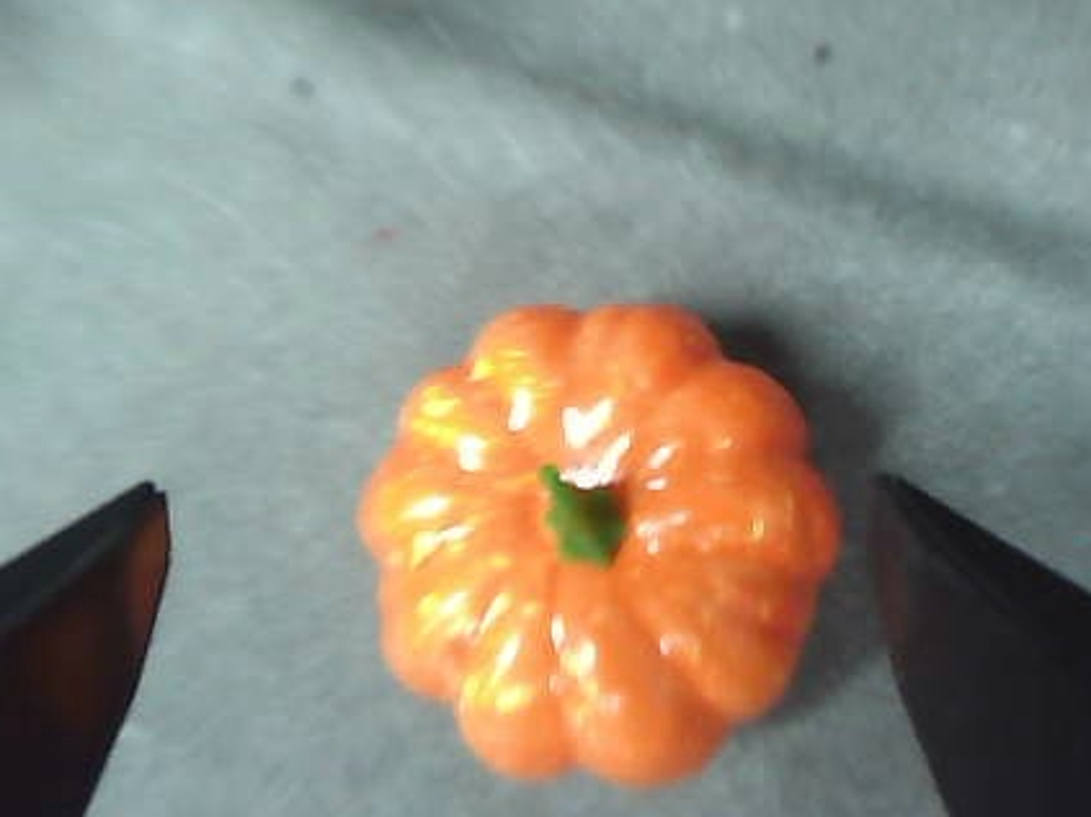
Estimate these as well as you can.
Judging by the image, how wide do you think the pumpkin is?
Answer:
I'd put it at 7.2 centimetres.
